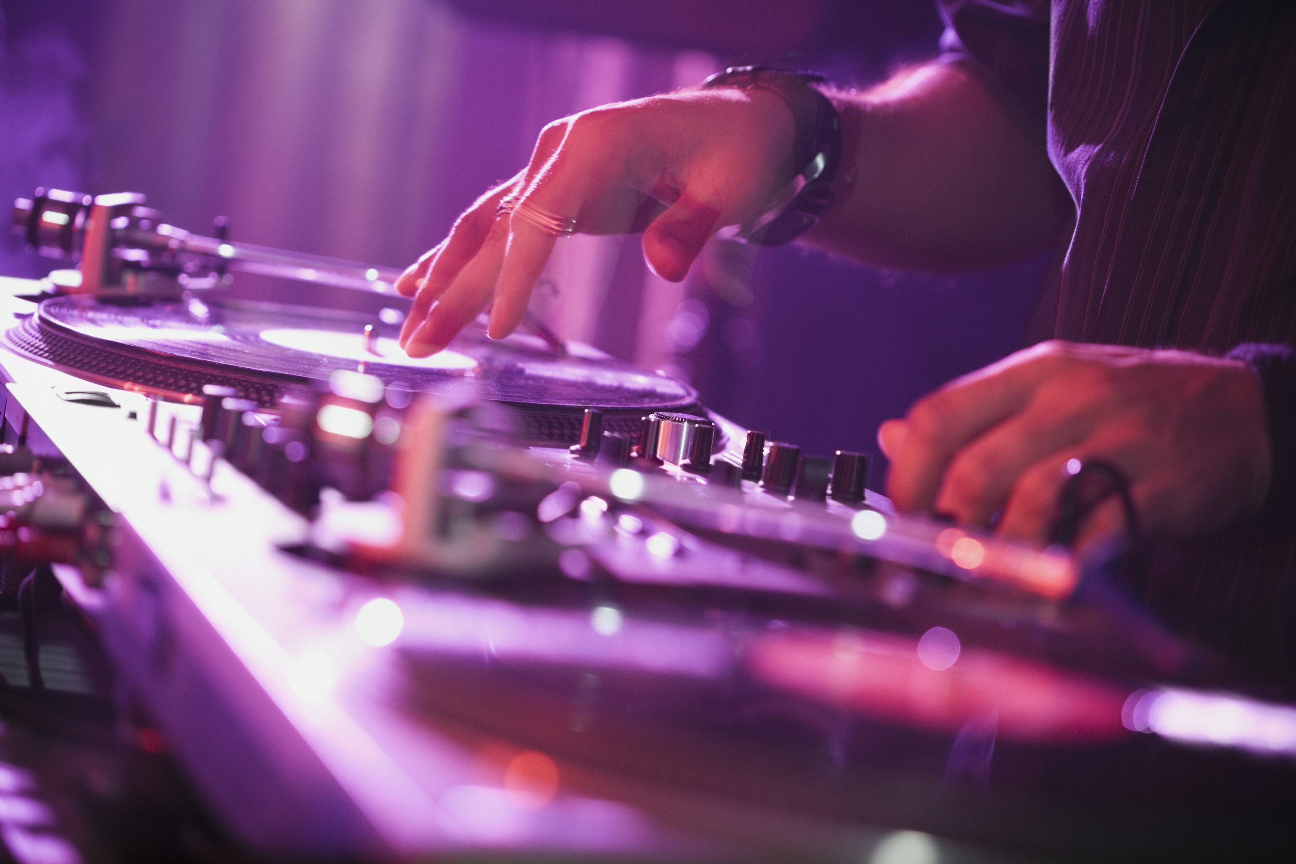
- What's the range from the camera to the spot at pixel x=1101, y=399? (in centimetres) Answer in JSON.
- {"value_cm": 35.4}
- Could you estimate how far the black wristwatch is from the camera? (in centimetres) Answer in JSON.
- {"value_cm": 58.4}
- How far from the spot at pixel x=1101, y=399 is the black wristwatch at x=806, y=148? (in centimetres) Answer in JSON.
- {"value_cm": 25.6}
